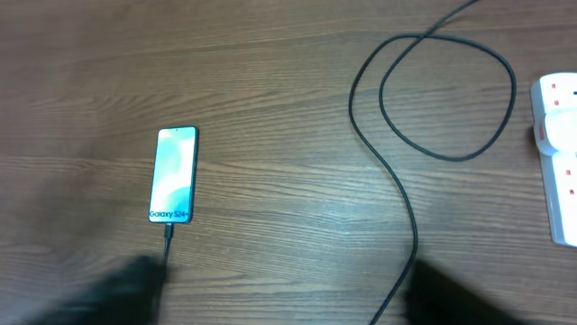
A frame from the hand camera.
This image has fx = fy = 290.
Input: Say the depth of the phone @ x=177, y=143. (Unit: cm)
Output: 48.5 centimetres
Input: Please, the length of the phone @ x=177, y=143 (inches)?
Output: 6.1 inches
